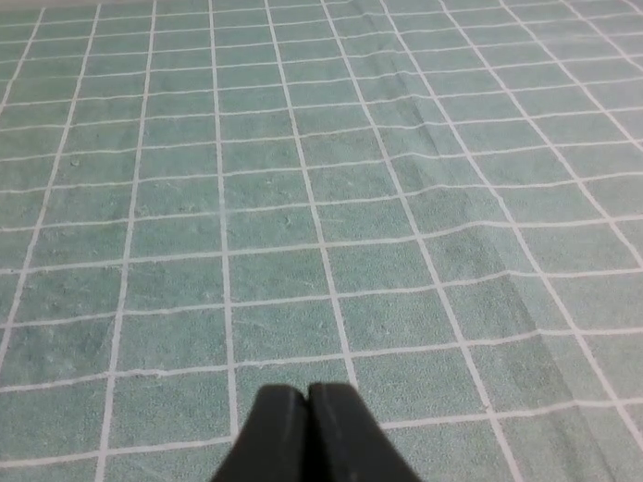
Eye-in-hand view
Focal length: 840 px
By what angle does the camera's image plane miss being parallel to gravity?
34°

